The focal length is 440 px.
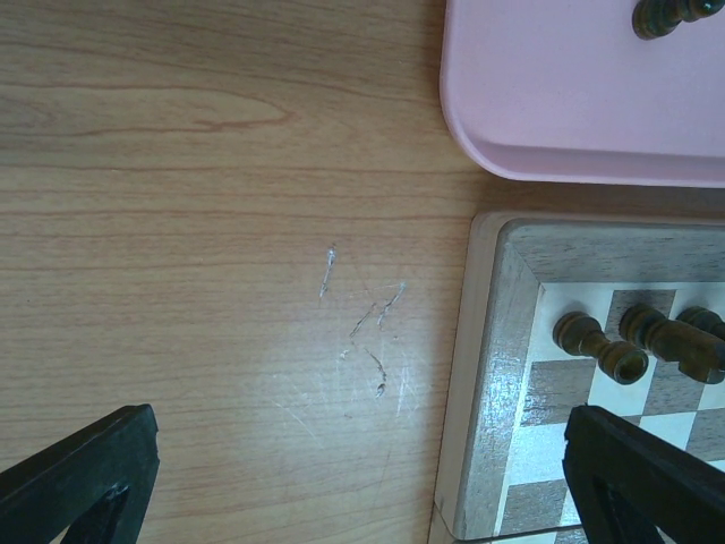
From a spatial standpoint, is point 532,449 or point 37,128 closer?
point 37,128

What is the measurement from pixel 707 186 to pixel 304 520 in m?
0.227

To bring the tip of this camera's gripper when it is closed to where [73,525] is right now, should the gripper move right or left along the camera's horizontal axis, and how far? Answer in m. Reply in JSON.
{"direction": "left", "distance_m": 0.052}

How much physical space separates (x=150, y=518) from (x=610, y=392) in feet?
0.669

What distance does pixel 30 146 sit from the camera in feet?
0.457

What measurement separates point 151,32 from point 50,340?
0.365 feet

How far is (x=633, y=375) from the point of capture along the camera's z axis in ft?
0.484

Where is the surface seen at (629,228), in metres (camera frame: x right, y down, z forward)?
(0.103, -0.017, 0.167)

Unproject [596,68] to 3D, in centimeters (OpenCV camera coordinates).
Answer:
(9.1, -7.9, 16.8)

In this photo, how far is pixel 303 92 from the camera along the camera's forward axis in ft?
0.498

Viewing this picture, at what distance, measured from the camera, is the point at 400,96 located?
0.521 ft

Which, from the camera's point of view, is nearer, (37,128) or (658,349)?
(37,128)

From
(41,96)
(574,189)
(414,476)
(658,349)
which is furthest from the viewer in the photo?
(414,476)

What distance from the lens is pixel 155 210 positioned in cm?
15.3

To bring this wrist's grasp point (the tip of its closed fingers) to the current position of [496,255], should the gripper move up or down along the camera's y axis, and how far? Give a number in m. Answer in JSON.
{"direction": "up", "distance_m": 0.041}

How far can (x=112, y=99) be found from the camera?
0.460 ft

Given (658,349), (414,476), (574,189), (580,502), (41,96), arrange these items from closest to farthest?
(580,502), (41,96), (658,349), (574,189), (414,476)

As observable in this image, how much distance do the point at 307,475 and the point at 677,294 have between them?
176mm

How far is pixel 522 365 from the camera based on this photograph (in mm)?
174

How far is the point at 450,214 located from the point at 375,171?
0.116 ft

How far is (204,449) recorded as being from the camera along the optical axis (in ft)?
0.602

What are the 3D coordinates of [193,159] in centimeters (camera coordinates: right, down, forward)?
(-5.6, -3.9, 15.0)

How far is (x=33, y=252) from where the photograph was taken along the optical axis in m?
0.148

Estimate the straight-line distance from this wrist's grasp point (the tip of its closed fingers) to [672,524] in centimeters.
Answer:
5.5

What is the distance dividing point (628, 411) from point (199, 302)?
188mm

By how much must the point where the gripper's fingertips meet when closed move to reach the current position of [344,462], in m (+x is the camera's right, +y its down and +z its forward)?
(-0.007, 0.051, 0.105)

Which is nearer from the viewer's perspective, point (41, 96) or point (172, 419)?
point (41, 96)
